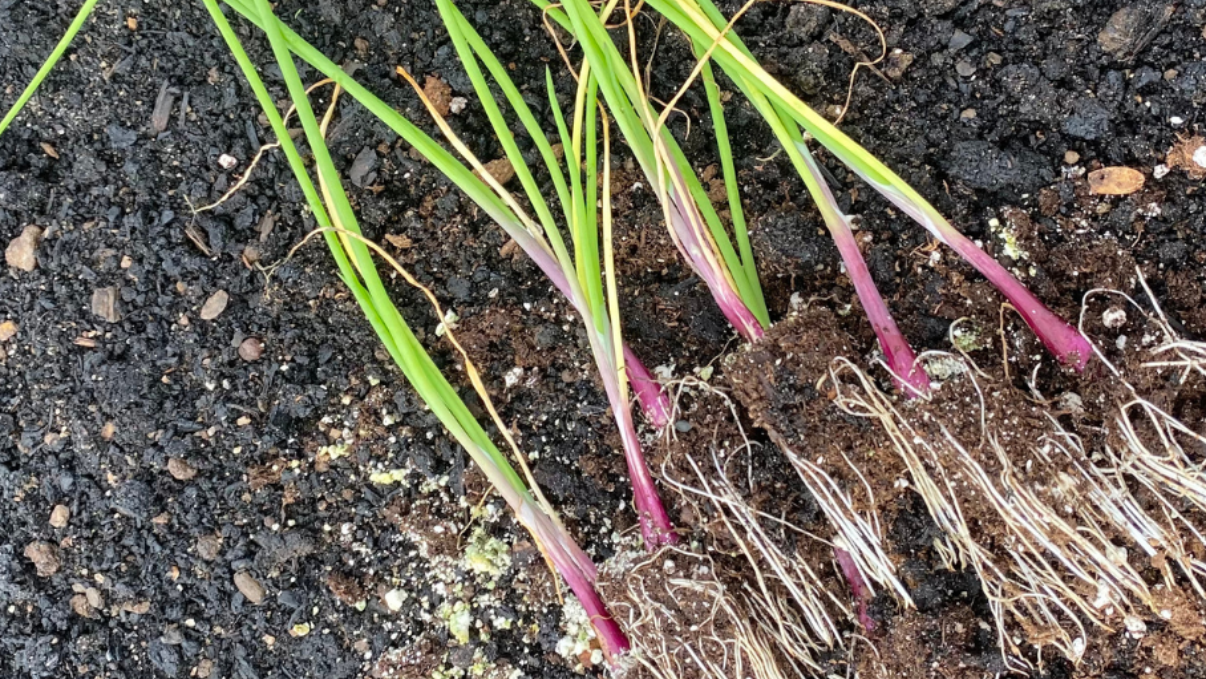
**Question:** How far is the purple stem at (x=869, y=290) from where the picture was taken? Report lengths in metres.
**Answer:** Estimated at 0.219 m.

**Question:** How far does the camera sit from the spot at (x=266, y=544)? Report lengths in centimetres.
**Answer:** Its depth is about 24.6 cm.

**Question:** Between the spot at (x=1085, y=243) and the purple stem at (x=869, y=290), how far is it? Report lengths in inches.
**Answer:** Around 1.5 in, point to point.

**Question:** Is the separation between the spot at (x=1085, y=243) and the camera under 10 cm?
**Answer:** No

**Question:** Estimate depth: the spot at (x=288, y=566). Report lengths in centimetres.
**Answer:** Its depth is about 24.7 cm.

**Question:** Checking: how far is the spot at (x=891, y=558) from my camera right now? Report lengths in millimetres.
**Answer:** The camera is 224 mm from the spot at (x=891, y=558).

